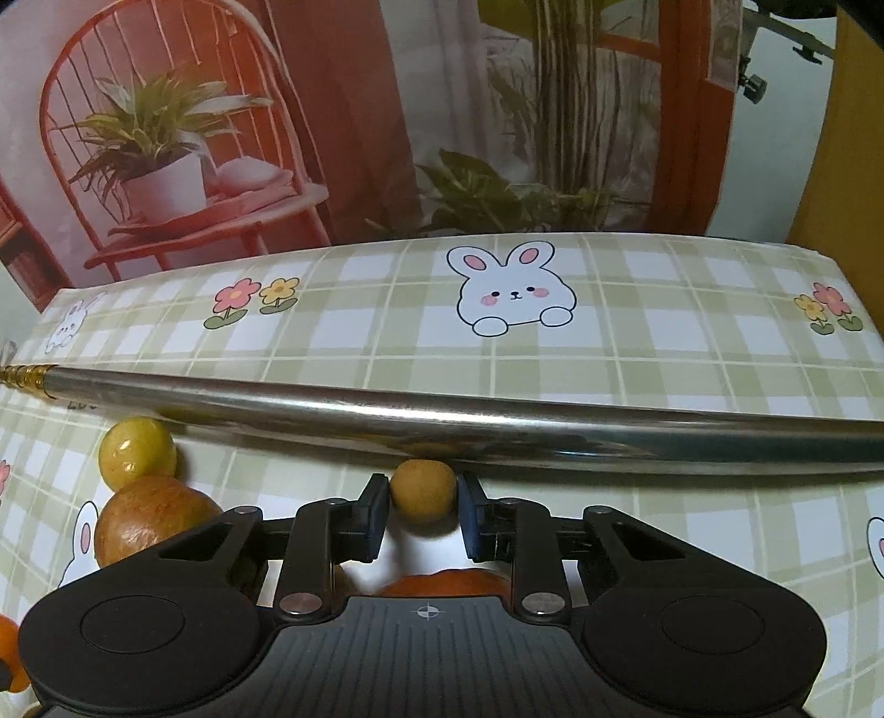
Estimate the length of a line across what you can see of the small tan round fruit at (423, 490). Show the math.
True size: about 2.4 cm
Endpoints: (423, 459), (423, 526)
Size in the image = 526 - 459 = 67 px
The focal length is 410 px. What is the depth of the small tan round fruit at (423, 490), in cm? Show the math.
Depth = focal length * true size / size in the image = 410 * 2.4 / 67 = 14.7 cm
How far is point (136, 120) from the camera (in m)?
0.34
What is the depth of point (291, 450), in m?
0.20
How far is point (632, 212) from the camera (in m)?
0.44
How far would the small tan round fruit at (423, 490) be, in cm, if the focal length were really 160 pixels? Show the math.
Depth = focal length * true size / size in the image = 160 * 2.4 / 67 = 5.7 cm
